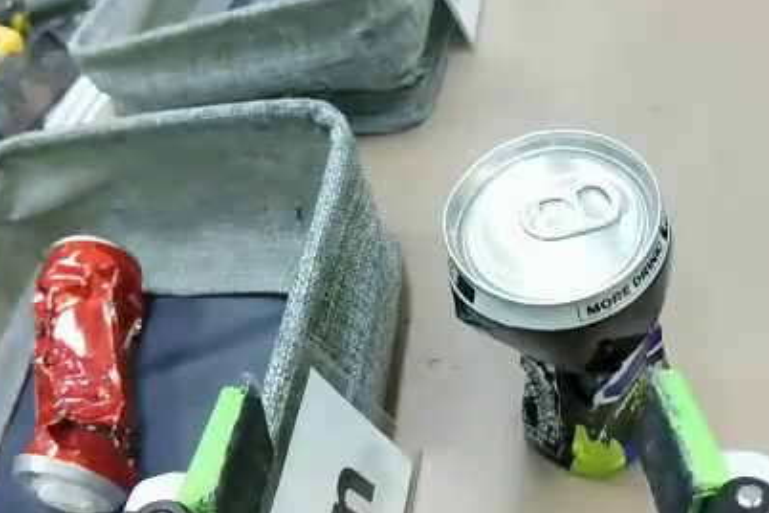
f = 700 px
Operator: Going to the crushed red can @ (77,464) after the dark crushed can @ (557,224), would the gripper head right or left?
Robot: left
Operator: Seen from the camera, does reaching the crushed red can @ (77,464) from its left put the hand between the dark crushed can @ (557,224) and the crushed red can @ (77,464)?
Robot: no
